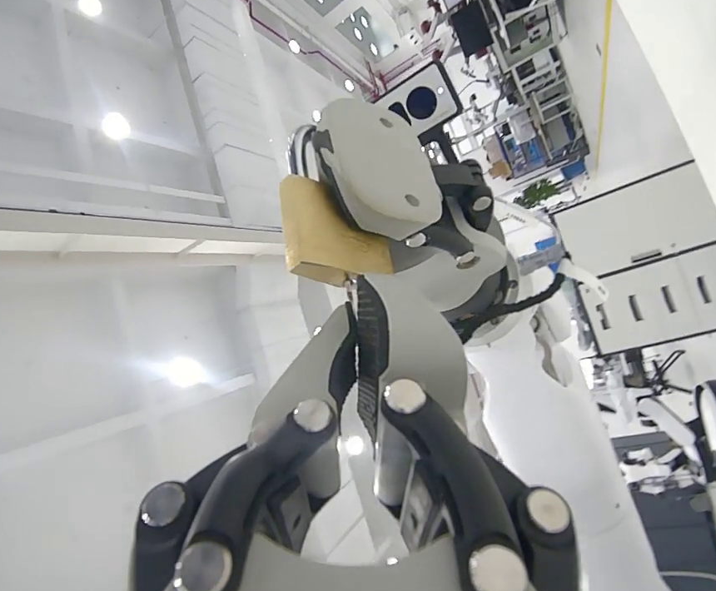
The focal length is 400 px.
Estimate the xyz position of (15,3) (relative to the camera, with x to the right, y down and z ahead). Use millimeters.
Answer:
(-2675, -2302, 2776)

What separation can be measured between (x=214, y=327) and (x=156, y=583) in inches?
141.59

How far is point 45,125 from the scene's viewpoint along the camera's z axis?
2.642m

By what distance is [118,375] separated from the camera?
8.540 feet

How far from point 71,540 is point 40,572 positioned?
0.209 meters

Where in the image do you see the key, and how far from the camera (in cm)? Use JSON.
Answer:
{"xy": [350, 297], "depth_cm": 14.2}

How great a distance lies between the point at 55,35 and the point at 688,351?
5985mm

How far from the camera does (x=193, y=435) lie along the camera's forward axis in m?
2.916

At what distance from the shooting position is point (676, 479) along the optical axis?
12.254 ft

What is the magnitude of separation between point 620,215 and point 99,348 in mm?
3203

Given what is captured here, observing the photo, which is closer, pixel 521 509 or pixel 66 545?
pixel 521 509

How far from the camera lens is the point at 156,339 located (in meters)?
2.977

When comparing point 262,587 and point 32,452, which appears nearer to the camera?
point 262,587

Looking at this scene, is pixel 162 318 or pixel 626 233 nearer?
pixel 626 233

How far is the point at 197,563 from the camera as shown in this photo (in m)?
0.065

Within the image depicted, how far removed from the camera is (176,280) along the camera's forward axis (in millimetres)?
3290

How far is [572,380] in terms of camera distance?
0.360 m

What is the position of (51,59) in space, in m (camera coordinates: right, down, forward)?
(-2.420, -1.882, 2.908)
